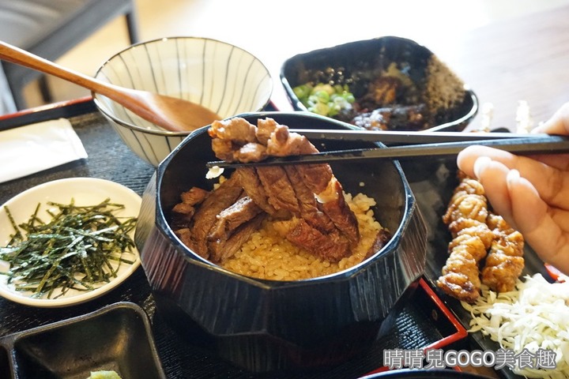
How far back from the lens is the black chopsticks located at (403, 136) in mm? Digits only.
369
